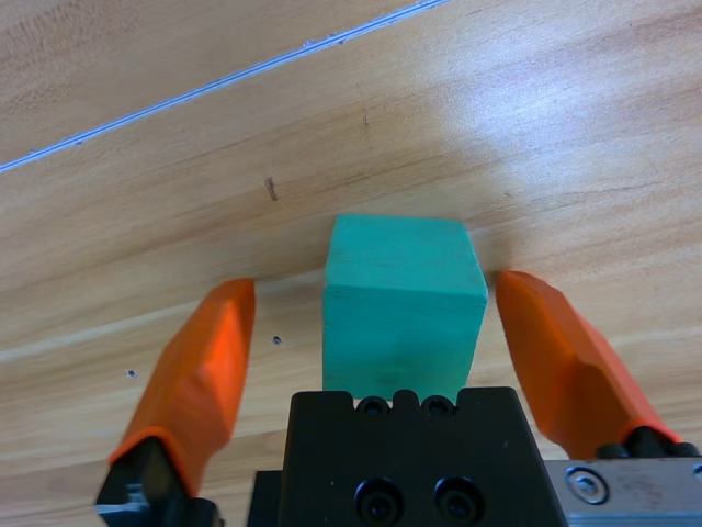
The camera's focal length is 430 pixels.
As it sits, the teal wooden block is 44 mm tall.
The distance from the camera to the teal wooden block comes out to 104 mm.
